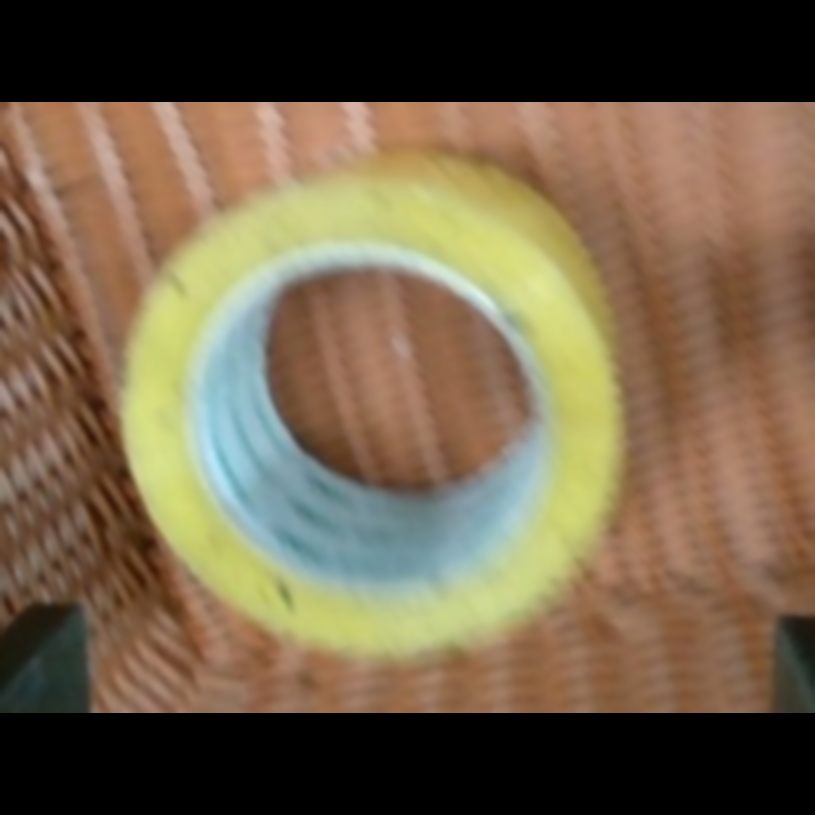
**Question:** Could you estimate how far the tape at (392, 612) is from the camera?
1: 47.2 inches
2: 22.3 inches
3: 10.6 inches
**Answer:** 3

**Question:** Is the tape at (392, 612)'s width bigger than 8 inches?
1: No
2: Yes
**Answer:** 1

